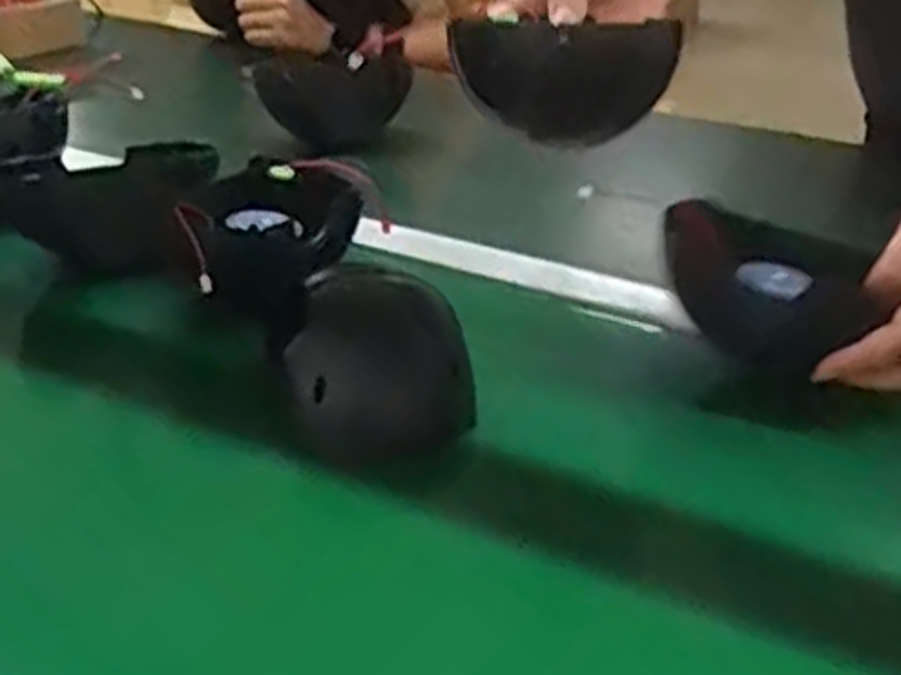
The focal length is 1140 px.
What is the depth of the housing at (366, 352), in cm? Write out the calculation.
Edges: (371, 263), (371, 465)
Real size: about 9.8 cm
Size in pixels = 465 - 263 = 202 px
Depth = focal length * real size / size in pixels = 1140 * 9.8 / 202 = 55.3 cm
